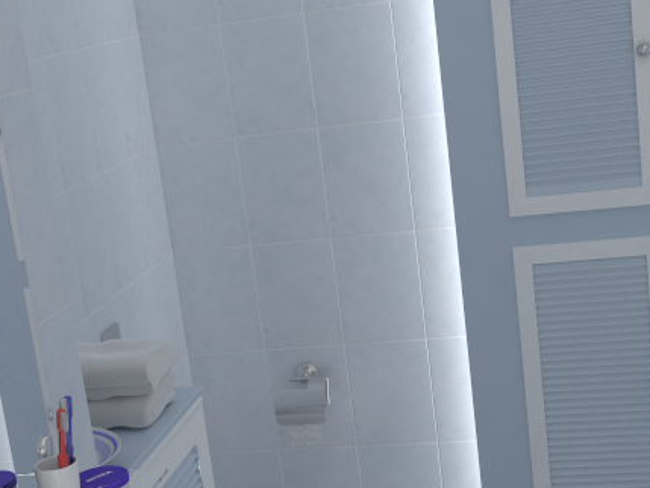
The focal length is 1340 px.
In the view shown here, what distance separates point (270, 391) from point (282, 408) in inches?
6.5

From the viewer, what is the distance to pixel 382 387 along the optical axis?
4.14m

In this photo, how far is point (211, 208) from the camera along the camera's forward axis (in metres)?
4.12

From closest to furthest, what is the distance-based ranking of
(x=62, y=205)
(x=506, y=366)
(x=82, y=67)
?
1. (x=62, y=205)
2. (x=82, y=67)
3. (x=506, y=366)

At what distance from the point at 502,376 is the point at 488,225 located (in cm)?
44

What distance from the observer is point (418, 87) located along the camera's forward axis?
12.9ft

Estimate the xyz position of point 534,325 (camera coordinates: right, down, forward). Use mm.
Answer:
(581, 228, 3797)

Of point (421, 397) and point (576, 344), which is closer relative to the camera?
point (576, 344)

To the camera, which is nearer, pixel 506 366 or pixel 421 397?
pixel 506 366

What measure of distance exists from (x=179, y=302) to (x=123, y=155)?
588 mm

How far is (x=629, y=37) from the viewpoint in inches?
141

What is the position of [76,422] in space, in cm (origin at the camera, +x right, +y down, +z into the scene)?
(-38, 27, 204)

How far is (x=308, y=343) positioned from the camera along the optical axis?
4152mm

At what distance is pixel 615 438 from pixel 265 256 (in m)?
1.16

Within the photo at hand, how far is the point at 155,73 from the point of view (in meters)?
4.06

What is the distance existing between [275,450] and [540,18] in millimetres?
1567

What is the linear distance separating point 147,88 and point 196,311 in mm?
703

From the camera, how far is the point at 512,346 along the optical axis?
3830mm

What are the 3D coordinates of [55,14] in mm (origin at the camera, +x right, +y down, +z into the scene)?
(-685, -582, 3417)

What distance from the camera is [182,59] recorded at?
403 centimetres

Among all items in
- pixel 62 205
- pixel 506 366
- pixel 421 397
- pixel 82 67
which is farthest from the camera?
pixel 421 397

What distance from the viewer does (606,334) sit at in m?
3.77
